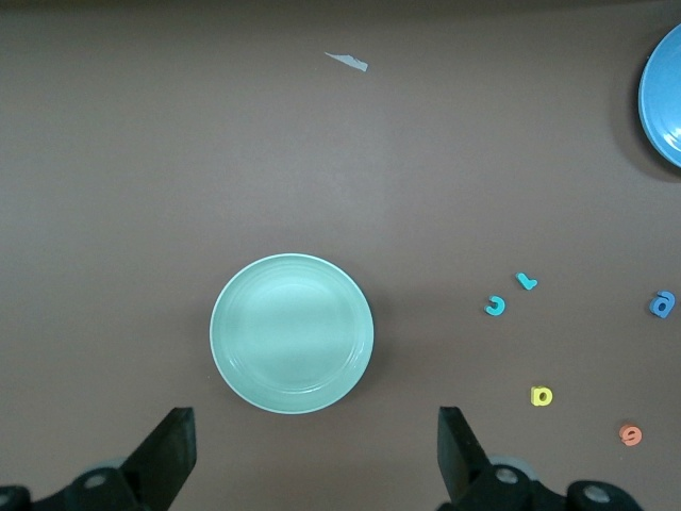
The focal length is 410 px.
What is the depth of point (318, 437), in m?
0.537
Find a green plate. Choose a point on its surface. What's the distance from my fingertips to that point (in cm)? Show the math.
Where the fingertips would meet: at (317, 416), depth ≈ 16.4 cm
Green plate: at (292, 325), depth ≈ 52.1 cm
Forward = object depth - fingertip depth = 52.1 - 16.4 = 35.7 cm
Right of the fingertips ≈ -5.5 cm
Down from the fingertips ≈ 2.0 cm
Distance = sqrt(forward^2 + right^2 + down^2) = sqrt(35.7^2 + (-5.5)^2 + 2.0^2) = 36.2 cm
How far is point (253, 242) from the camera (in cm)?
51.8
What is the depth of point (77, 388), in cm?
52.3
